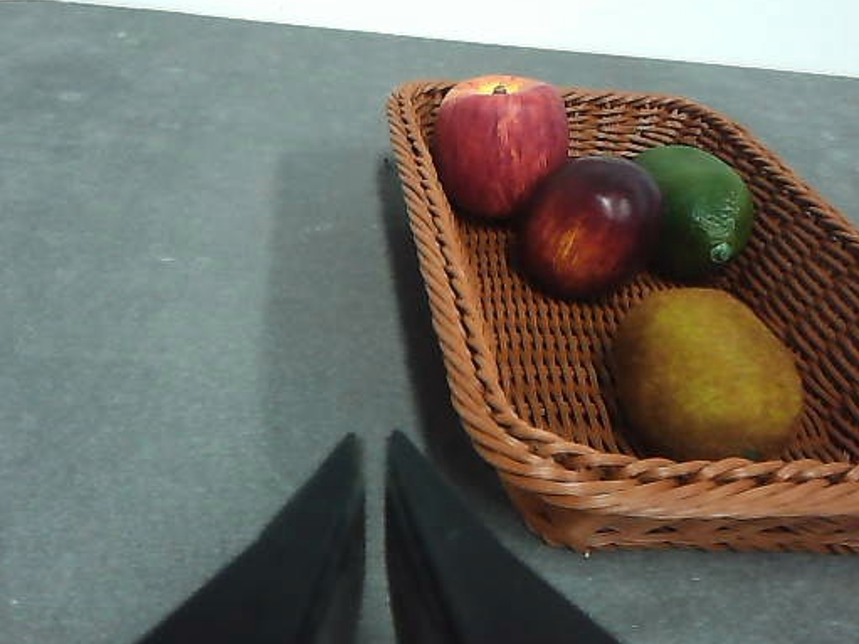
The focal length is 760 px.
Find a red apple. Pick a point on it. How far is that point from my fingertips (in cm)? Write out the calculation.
Where the fingertips would meet: pixel (381, 455), depth ≈ 12.3 cm
Red apple: pixel (498, 142), depth ≈ 36.4 cm
Ahead = object depth − fingertip depth = 36.4 − 12.3 = 24.1 cm
Right of the fingertips ≈ 5.8 cm
Down from the fingertips ≈ -9.2 cm
Straight-line distance = √(ahead² + right² + down²) = √(24.1² + 5.8² + (-9.2)²) = 26.4 cm
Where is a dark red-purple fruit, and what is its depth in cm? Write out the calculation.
Location: (590, 221)
Edges: (533, 277), (647, 172)
Apparent size = √((647 − 533)² + (277 − 172)²) = 155 px
Physical size ≈ 6.7 cm
Depth = focal length × physical size / apparent size = 760 × 6.7 / 155 = 32.9 cm
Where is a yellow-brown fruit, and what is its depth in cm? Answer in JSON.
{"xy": [703, 374], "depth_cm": 25.1}
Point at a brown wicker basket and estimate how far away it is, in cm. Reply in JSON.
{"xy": [498, 390], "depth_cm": 21.5}
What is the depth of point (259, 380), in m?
0.30
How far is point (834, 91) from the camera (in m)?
0.70
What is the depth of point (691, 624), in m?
0.23
